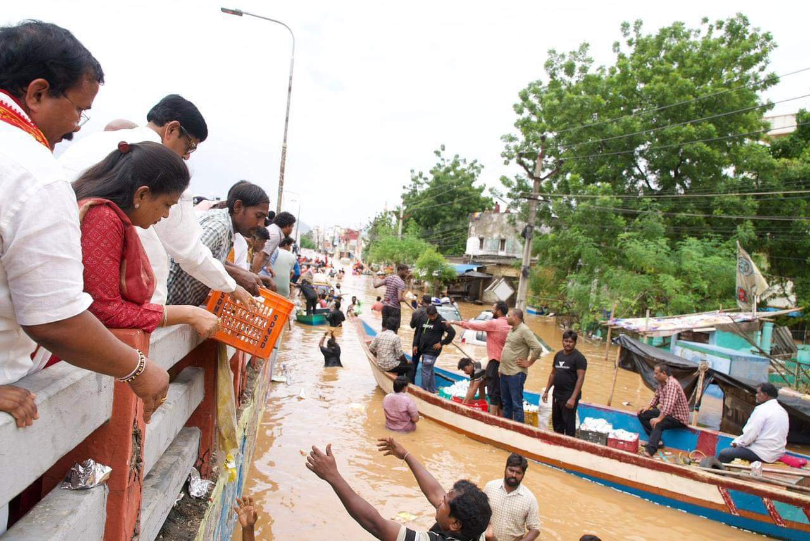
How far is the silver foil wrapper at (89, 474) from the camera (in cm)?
152.4
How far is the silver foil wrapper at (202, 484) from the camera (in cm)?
295.1
